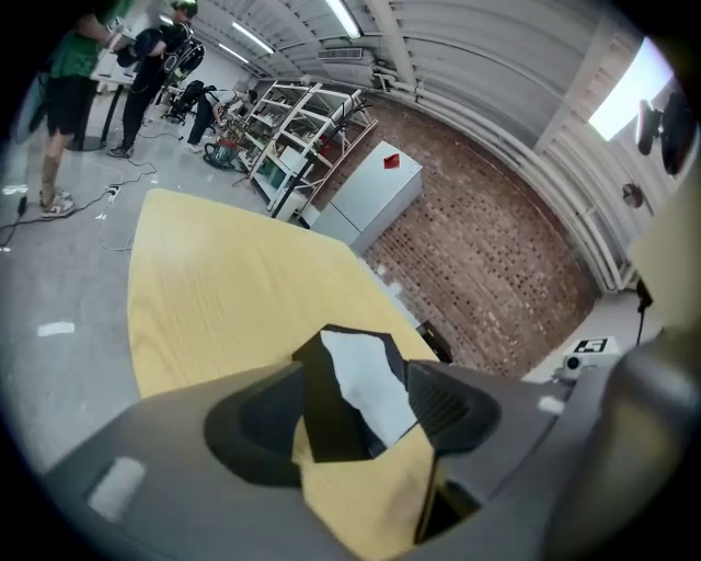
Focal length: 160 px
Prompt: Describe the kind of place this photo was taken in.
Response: It is an indoor workshop-like room with a brick wall, a grey floor and strip lights on the ceiling.

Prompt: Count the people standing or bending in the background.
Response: Three people

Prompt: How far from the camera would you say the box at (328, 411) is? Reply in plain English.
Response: Approximately 0.11m.

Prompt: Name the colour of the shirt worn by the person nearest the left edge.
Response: The shirt is green.

